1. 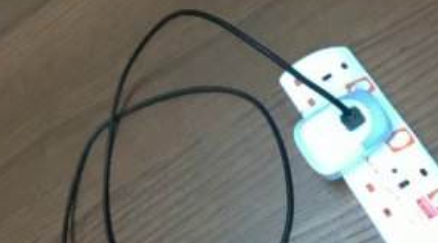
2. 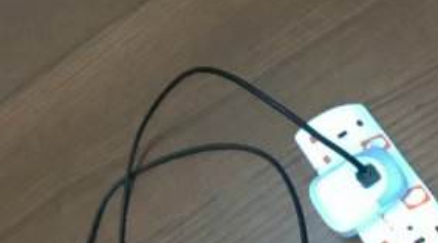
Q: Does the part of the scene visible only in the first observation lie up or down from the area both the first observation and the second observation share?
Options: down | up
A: down
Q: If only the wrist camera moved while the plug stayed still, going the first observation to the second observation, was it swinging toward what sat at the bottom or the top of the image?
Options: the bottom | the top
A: the top
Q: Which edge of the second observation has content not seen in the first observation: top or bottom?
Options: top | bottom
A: top
